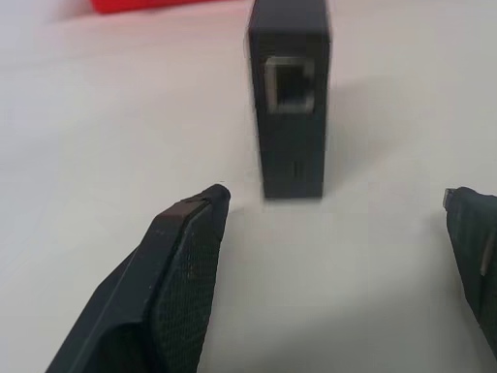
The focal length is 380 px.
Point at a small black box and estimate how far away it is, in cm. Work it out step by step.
Pixel: (288, 28)
Opposite edges: (252, 84), (327, 83)
Apparent size = √((327 − 252)² + (84 − 83)²) = 75 px
Actual size ≈ 1.8 cm
Depth = focal length × actual size ÷ apparent size = 380 × 1.8 ÷ 75 = 9.1 cm
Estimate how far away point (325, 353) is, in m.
0.088
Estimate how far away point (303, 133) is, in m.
0.103
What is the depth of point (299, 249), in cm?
11.0
